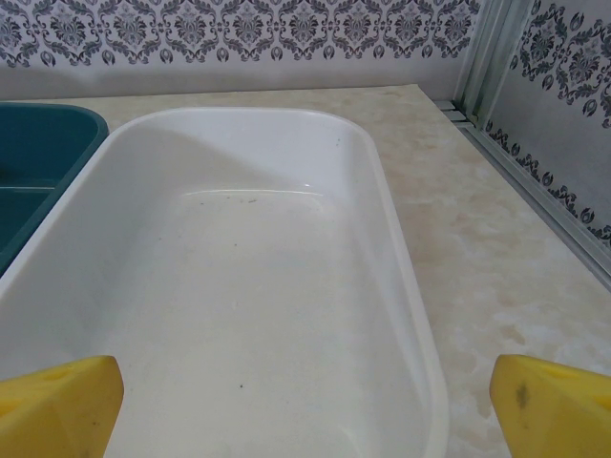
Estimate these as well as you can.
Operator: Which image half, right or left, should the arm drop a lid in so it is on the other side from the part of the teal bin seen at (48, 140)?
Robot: right
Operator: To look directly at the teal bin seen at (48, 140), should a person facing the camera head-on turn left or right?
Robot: right
